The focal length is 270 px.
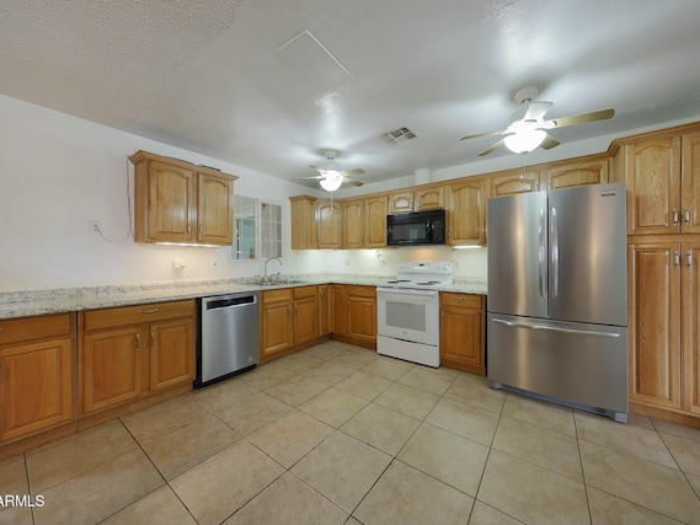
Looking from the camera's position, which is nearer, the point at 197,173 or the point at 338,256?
the point at 197,173

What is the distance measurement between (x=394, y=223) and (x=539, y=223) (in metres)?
1.82

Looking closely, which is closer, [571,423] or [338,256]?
[571,423]

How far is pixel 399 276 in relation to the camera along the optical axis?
13.6 ft

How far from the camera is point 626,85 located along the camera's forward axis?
2063 millimetres

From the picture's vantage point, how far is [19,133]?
2.22m

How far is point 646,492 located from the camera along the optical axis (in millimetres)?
1496

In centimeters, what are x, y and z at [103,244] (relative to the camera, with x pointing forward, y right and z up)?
(264, -237, 18)

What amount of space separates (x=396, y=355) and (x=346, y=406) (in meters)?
1.26

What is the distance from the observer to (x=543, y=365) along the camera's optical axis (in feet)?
7.89

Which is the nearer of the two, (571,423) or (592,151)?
(571,423)

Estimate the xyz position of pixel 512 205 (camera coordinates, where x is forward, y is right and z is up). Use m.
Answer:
(2.56, 1.51, 0.53)

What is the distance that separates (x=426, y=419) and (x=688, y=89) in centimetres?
328

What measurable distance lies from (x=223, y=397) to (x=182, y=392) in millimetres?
414

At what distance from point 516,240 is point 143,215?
3585 mm

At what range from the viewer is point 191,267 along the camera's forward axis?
3.27m

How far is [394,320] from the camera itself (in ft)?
11.5

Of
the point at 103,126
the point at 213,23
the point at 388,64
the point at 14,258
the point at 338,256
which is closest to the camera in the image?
the point at 213,23

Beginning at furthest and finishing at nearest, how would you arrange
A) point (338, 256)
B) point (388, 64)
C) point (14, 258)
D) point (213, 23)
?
point (338, 256) → point (14, 258) → point (388, 64) → point (213, 23)

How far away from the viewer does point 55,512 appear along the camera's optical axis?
1378 mm

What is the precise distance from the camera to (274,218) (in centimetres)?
432

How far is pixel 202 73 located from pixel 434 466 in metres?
3.03

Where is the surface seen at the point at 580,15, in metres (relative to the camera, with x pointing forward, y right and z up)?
(1.46, 1.22, 1.31)
